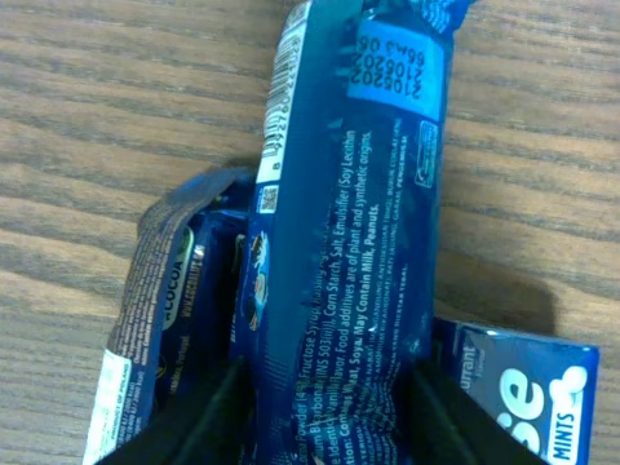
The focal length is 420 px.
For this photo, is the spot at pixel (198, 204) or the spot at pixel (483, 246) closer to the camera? the spot at pixel (198, 204)
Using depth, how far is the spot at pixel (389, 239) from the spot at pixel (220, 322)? 4.3 cm
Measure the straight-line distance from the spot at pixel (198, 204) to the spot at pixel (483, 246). 8.4 cm
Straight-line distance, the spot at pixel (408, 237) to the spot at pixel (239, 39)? 9.1 cm
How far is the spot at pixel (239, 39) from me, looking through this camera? 13.5 cm
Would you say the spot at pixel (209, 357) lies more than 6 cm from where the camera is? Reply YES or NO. YES
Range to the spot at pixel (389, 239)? 8.4 cm
